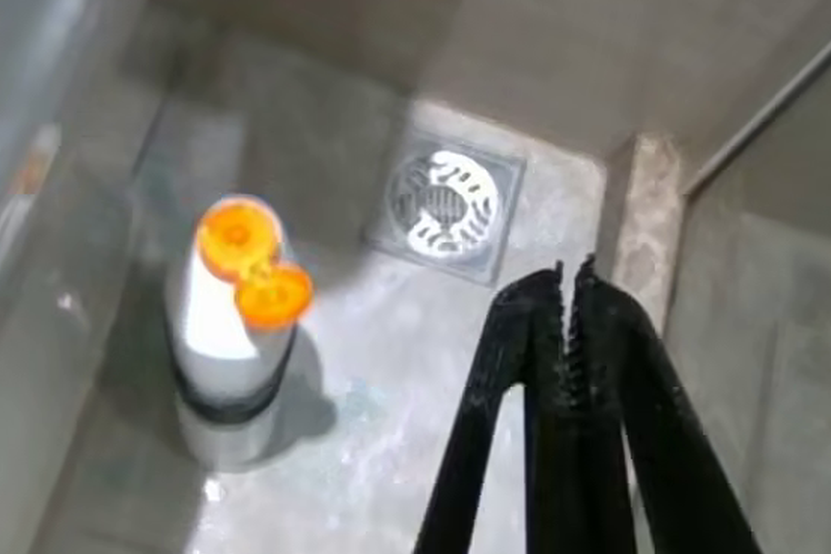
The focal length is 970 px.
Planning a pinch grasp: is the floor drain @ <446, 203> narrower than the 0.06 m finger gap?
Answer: nope
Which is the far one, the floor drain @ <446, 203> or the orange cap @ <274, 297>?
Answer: floor drain
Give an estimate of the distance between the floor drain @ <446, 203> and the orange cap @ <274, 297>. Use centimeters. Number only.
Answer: 34.1
